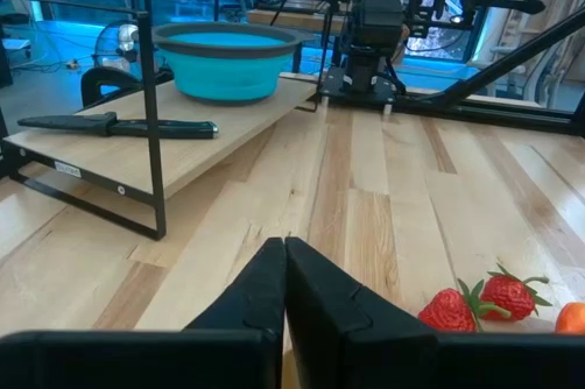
For the fingers to point straight at the small orange fruit, how much horizontal and vertical travel is needed?
Answer:
0.203 metres to the right / 0.108 metres down
From the fingertips, how far forward (along the gripper axis) is the small orange fruit?
Answer:
0.104 metres
